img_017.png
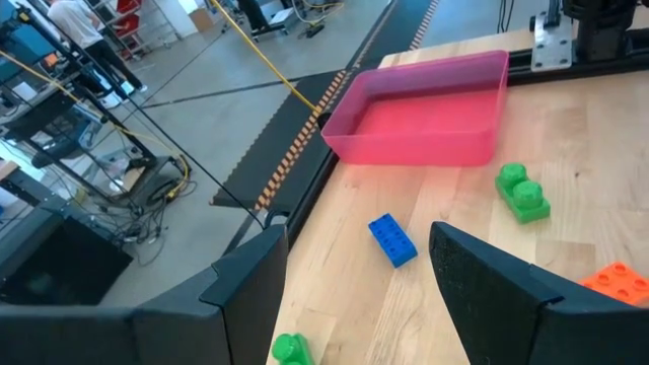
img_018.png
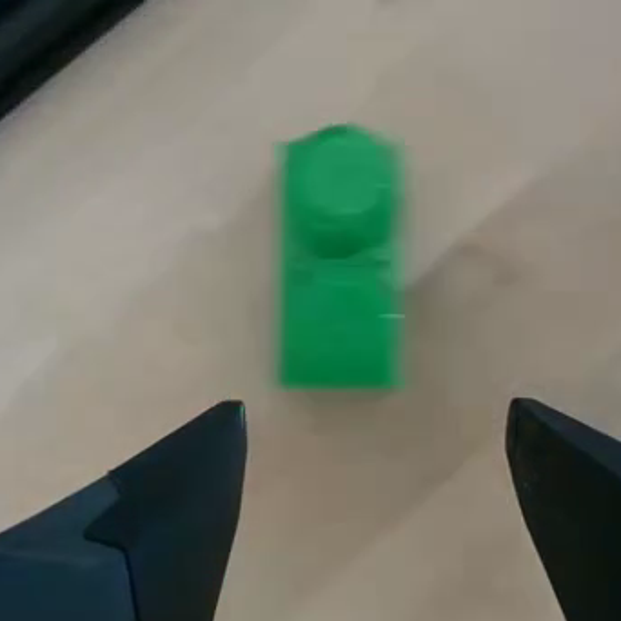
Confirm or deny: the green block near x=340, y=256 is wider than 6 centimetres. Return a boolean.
false

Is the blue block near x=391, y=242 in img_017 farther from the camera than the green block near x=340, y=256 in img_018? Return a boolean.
true

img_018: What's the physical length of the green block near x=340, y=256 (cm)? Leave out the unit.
5.8

